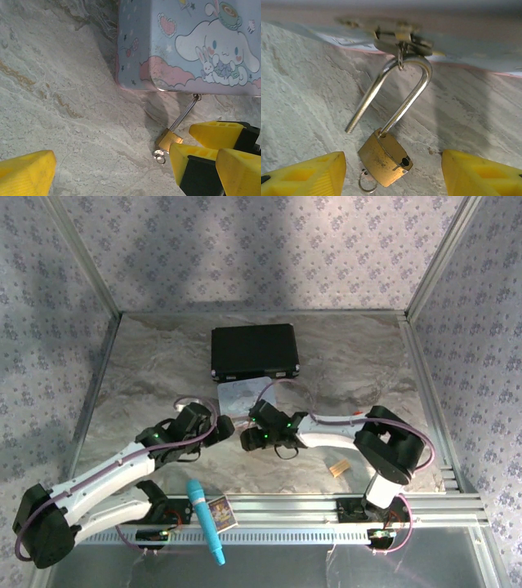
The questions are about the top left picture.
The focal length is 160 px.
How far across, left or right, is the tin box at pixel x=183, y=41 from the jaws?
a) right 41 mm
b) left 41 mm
a)
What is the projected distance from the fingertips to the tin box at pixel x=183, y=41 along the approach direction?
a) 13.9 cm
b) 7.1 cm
b)
